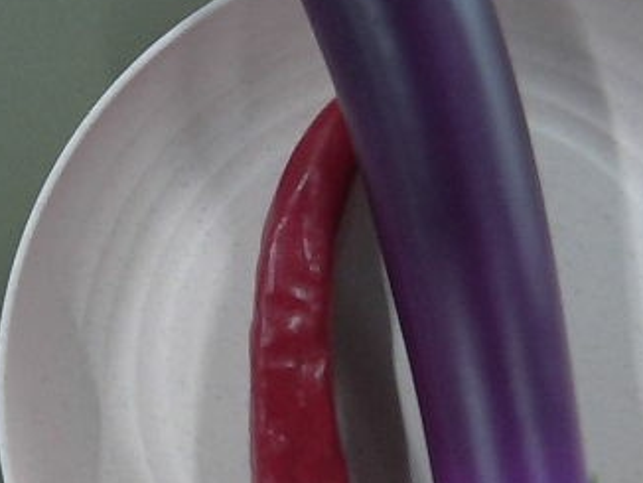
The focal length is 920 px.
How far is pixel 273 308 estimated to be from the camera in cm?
24.4

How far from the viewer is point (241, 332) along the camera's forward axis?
0.256 m

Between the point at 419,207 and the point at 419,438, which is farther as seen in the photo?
the point at 419,438

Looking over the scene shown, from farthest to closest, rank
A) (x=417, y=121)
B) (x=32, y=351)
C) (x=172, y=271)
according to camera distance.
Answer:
(x=172, y=271)
(x=32, y=351)
(x=417, y=121)

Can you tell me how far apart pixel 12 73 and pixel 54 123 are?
20 millimetres

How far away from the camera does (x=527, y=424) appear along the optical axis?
21.4cm

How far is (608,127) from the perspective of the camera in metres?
0.260

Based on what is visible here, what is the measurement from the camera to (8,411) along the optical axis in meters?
0.229

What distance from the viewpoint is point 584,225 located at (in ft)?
0.853

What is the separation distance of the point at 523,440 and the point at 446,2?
101 millimetres

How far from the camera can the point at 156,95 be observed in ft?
0.792

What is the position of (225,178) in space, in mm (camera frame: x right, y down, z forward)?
(-27, -18, 257)

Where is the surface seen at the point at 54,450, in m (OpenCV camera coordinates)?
(-0.070, 0.055, 0.237)

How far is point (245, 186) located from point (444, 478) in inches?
3.75

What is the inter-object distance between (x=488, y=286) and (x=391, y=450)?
6.7 centimetres

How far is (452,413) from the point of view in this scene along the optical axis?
219mm

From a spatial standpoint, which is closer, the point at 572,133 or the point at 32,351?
the point at 32,351

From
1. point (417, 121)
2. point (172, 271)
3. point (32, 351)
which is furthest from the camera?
point (172, 271)

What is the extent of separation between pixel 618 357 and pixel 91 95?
0.167m

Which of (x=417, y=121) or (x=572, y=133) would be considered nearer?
(x=417, y=121)

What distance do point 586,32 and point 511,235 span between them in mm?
74

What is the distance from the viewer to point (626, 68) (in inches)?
10.00

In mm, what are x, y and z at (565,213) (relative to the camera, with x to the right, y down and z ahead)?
(68, -8, 260)
